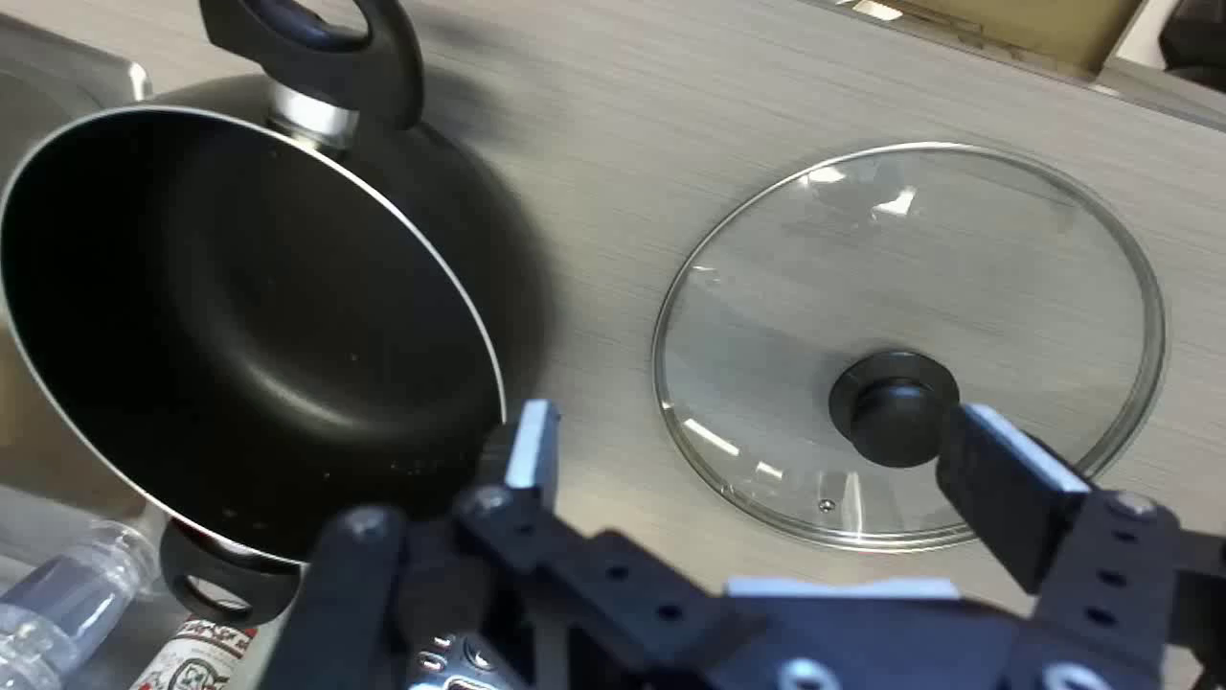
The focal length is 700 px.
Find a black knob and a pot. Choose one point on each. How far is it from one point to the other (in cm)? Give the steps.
Black knob: pixel (896, 389), depth ≈ 32.2 cm
Pot: pixel (270, 274), depth ≈ 41.2 cm
Gap across the image ≈ 33.6 cm
Depth gap = 41.2 − 32.2 = 9.0 cm
Distance = √(gap across the image² + depth gap²) = √(33.6² + 9.0²) = 34.8 cm
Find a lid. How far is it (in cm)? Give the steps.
Position in the image: (925, 279)
Edge pixels: (686, 456), (1124, 230)
Size in the image = √((1124 − 686)² + (456 − 230)²) = 493 px
Real size ≈ 24.8 cm
Distance = focal length × real size ÷ size in the image = 700 × 24.8 ÷ 493 = 35.2 cm
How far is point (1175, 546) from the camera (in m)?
0.11
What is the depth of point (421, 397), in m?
0.44
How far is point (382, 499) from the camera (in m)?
0.42
